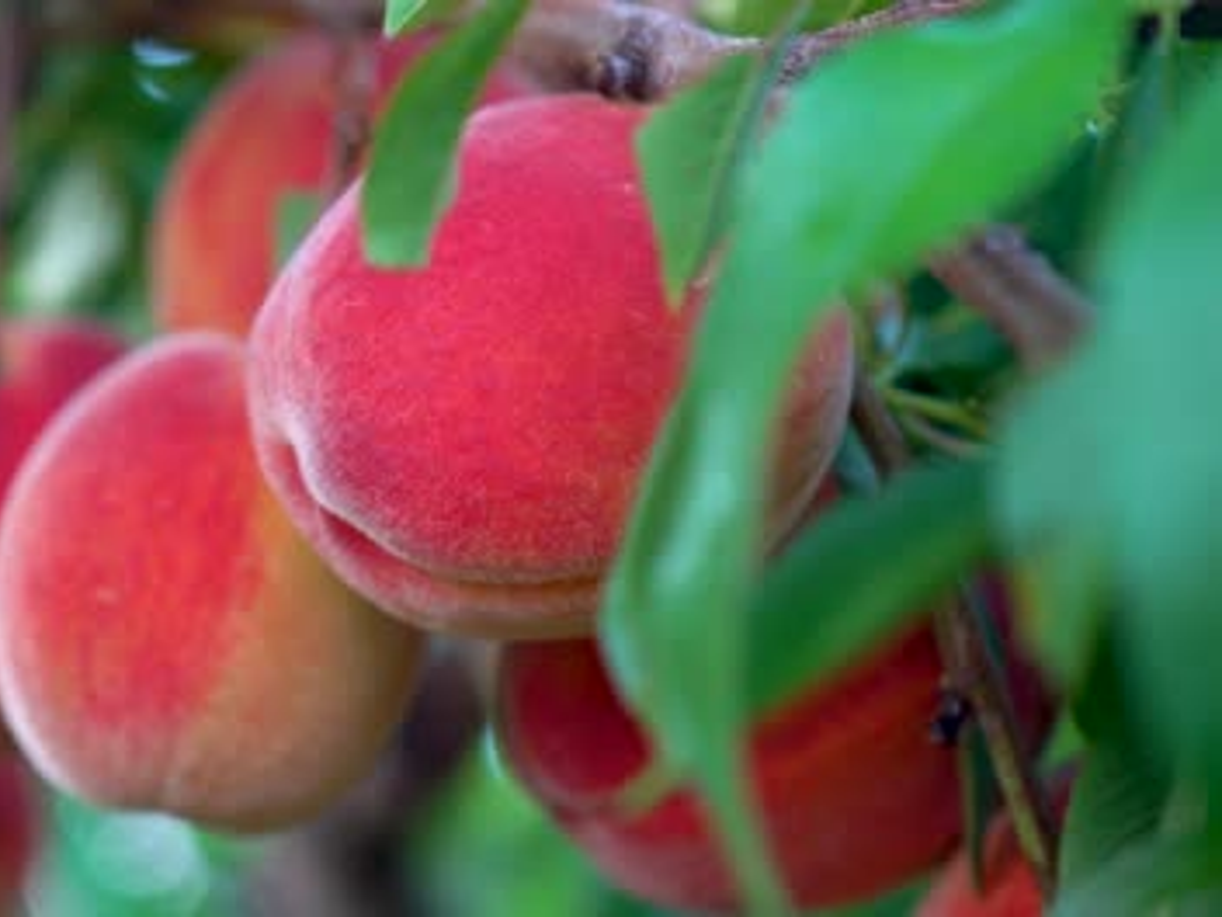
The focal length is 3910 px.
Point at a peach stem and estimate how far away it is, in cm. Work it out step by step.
Location: (970, 665)
Endpoints: (859, 366), (1053, 880)
Size in the image = √((1053 − 859)² + (880 − 366)²) = 549 px
Real size ≈ 7.4 cm
Depth = focal length × real size / size in the image = 3910 × 7.4 / 549 = 52.7 cm
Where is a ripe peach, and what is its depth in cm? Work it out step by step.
Location: (494, 383)
Endpoints: (321, 550), (647, 237)
Size in the image = √((647 − 321)² + (550 − 237)²) = 452 px
Real size ≈ 5.5 cm
Depth = focal length × real size / size in the image = 3910 × 5.5 / 452 = 47.6 cm
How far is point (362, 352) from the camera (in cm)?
48.1
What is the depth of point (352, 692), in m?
0.552
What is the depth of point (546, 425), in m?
0.470
